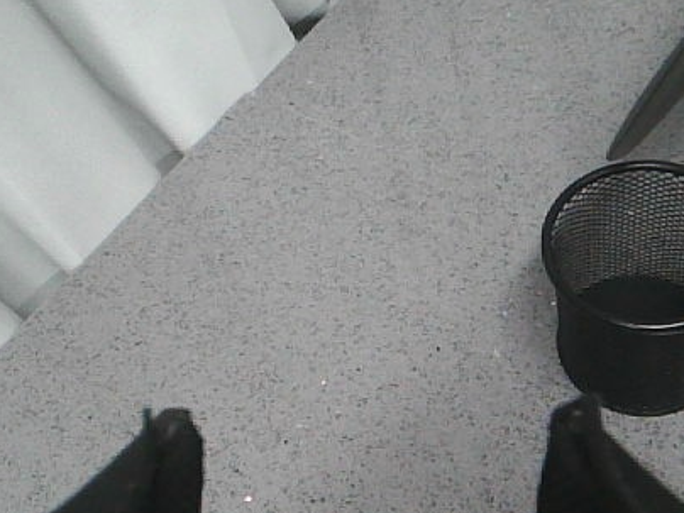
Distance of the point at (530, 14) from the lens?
59.1 centimetres

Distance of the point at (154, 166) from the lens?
59.0 centimetres

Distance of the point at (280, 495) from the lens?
43.4 centimetres

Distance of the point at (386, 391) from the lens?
45.2 centimetres

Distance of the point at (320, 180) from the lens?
54.9 centimetres

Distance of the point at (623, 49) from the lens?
55.0 centimetres

